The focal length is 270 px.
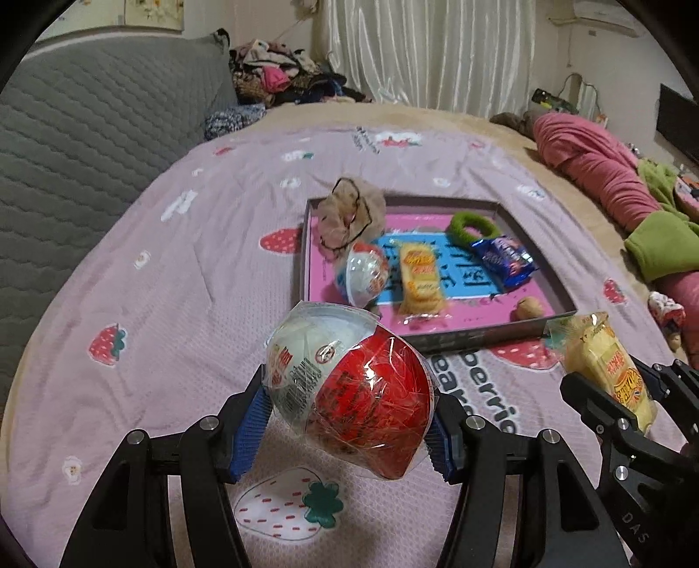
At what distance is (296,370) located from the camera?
0.082 m

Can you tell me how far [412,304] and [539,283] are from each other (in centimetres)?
19.3

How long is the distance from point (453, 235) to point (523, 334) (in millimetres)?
163

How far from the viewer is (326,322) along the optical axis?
0.092 metres

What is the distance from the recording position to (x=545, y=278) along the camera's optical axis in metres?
0.279

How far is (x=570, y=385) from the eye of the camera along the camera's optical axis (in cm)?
10.0

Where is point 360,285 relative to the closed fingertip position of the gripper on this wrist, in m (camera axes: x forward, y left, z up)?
(0.104, -0.013, 0.047)

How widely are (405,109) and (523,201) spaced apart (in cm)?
103.5

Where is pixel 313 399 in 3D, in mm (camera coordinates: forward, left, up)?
(76, 10, -30)

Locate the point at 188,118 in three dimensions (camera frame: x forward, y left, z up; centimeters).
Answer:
(71.4, 58.9, 68.0)

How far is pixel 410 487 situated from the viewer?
152 millimetres

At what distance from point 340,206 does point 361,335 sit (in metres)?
0.271

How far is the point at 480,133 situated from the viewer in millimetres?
842

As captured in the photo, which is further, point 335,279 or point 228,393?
point 335,279

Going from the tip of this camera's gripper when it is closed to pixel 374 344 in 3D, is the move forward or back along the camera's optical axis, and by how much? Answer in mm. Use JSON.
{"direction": "back", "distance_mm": 47}

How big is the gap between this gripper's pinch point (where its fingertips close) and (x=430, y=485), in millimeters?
117

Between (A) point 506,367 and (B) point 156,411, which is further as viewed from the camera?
(A) point 506,367

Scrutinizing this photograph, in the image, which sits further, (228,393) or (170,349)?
(170,349)

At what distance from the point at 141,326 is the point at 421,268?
1.007 feet

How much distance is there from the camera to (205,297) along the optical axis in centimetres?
26.7

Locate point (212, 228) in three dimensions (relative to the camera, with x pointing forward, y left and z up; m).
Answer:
(0.353, 0.194, 0.104)

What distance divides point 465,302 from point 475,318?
0.023m

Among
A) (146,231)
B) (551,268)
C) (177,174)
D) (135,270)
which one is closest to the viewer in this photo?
(551,268)

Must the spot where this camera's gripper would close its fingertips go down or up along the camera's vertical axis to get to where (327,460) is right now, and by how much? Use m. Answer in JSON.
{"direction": "down", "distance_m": 0.080}

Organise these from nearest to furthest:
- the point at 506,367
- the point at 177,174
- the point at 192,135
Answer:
1. the point at 506,367
2. the point at 177,174
3. the point at 192,135

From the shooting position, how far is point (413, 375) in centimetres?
8.0

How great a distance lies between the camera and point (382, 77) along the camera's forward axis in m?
1.694
